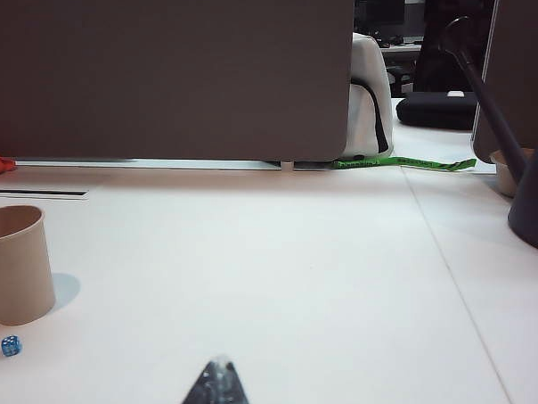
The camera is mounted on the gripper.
Which direction and how far sideways to align the fingertips with the tan paper cup @ (10,268) in cm?
left: 20.6cm

Tool tip moves 50cm along its heading. Still short of the tan paper cup @ (10,268) afterwards?
no

